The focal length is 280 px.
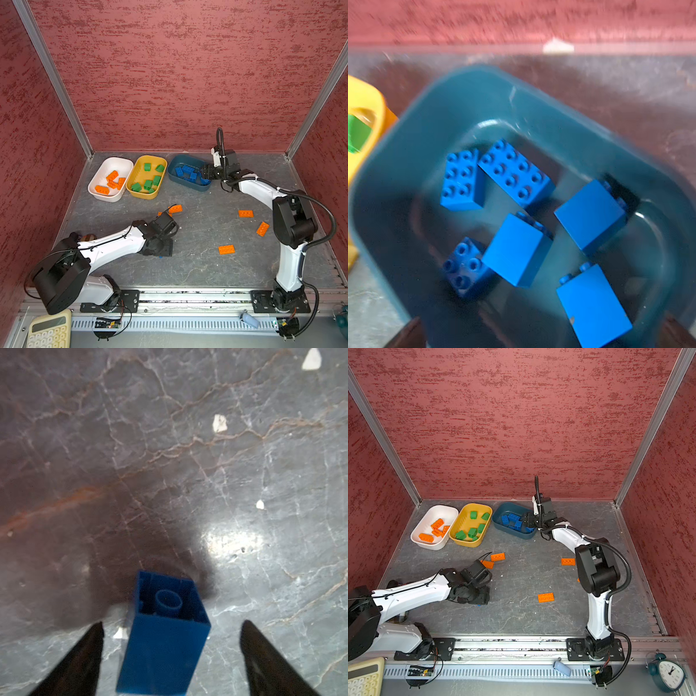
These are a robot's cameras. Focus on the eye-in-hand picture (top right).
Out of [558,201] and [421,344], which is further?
[558,201]

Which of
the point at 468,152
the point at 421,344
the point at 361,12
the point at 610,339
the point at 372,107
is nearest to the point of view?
the point at 421,344

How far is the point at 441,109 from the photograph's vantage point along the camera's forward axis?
0.263 meters

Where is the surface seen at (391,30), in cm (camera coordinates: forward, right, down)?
(42.3, -18.8, -19.5)

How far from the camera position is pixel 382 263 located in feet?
0.677

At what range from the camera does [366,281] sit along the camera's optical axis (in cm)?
27.9

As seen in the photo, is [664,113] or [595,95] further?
[595,95]

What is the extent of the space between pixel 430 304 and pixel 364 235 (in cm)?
7.2

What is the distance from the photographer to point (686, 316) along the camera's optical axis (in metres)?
0.126

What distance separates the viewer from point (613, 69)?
27.0 centimetres

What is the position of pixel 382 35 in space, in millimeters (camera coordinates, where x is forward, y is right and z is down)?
(442, -210, -196)

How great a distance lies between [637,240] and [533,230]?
0.076 m

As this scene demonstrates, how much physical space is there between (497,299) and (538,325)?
38mm

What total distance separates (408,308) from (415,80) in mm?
274

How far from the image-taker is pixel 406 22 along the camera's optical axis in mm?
392

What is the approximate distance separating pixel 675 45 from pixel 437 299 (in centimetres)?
29.2

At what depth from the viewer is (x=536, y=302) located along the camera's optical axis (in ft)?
0.700

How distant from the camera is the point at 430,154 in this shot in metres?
0.277

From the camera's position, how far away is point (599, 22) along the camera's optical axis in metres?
0.292

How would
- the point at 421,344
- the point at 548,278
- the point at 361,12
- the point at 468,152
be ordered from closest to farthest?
the point at 421,344, the point at 548,278, the point at 468,152, the point at 361,12

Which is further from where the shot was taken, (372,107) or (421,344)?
(372,107)

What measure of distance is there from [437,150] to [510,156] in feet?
0.261

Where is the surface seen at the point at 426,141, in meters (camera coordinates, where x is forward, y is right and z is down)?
(0.269, -0.088, -0.028)
